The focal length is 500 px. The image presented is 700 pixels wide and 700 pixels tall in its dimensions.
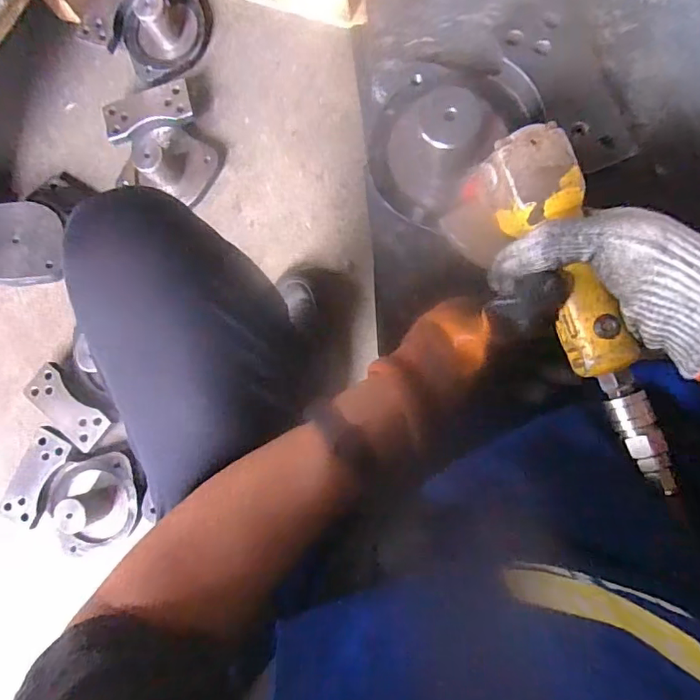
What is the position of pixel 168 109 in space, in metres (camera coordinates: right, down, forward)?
(-0.291, -0.385, 0.801)

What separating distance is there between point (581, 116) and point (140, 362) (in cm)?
38.4

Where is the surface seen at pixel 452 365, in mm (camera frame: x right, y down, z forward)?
(64, 10, 311)

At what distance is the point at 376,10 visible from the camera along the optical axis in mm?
499

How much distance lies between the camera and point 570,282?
30.5 cm

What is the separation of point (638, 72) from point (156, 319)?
0.45m

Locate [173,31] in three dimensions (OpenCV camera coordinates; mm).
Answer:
(-294, -529, 833)

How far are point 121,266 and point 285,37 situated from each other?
697mm

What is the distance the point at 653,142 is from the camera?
42.8cm

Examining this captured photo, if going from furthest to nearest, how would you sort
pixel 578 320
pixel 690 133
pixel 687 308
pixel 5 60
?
pixel 5 60, pixel 690 133, pixel 578 320, pixel 687 308

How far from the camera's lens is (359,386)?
0.32 meters

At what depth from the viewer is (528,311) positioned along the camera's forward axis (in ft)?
1.02

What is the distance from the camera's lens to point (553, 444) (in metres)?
0.30

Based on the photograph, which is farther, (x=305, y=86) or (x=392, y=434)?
(x=305, y=86)

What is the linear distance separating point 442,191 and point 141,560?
36.3 centimetres

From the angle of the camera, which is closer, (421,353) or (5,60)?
(421,353)

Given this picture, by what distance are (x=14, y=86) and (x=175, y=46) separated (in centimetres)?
27.7

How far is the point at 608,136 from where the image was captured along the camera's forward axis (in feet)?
1.29

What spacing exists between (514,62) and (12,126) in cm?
85.3

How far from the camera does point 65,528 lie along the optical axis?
716 millimetres

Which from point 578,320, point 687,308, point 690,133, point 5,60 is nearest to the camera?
point 687,308

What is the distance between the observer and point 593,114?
0.40 metres

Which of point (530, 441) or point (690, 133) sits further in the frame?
point (690, 133)
